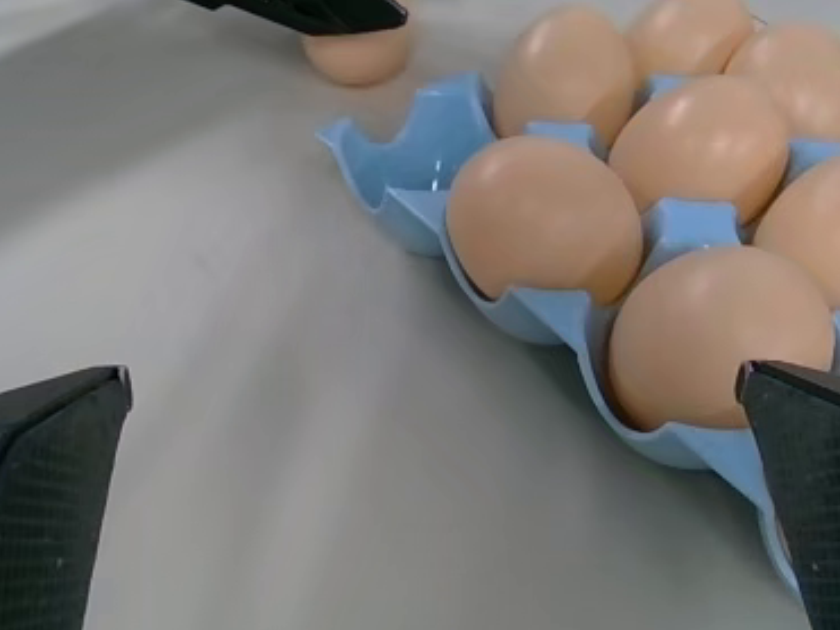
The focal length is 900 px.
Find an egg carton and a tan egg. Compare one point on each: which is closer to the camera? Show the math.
Egg carton: at (438, 137), depth ≈ 26.2 cm
Tan egg: at (714, 311), depth ≈ 17.7 cm
Depths: 17.7 < 26.2
Answer: tan egg
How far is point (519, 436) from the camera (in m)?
0.208
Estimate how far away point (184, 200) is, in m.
0.274
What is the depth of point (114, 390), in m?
0.100
